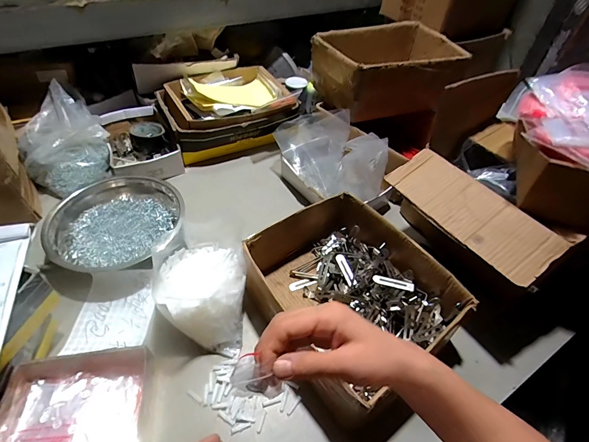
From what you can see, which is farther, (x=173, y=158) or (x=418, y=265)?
(x=173, y=158)

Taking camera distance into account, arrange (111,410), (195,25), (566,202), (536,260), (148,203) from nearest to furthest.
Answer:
(111,410) < (536,260) < (566,202) < (148,203) < (195,25)

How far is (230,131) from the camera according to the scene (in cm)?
84.8

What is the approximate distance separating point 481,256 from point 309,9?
2.795ft

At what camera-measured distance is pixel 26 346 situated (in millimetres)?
488

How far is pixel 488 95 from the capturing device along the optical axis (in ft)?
2.062

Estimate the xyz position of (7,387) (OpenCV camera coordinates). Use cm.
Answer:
(-37.6, 21.7, 43.7)

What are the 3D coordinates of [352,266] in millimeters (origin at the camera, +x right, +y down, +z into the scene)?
(113, 90, 653)

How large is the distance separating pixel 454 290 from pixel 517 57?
208.8 cm

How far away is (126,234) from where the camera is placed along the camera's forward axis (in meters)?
0.687

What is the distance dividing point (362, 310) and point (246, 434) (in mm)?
262

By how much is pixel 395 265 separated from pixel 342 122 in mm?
340

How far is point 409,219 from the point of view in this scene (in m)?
0.788

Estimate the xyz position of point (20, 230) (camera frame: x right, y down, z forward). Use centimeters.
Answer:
(-40.7, 1.5, 49.6)

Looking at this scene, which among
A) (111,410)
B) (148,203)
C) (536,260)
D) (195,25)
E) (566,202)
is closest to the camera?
(111,410)

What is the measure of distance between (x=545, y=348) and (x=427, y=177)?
0.363 m

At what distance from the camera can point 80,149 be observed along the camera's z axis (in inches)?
30.38

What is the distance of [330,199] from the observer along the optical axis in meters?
0.660

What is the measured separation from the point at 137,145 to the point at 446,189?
0.739 metres

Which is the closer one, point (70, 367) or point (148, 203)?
point (70, 367)

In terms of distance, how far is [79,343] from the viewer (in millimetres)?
551

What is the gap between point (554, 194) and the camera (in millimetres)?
567
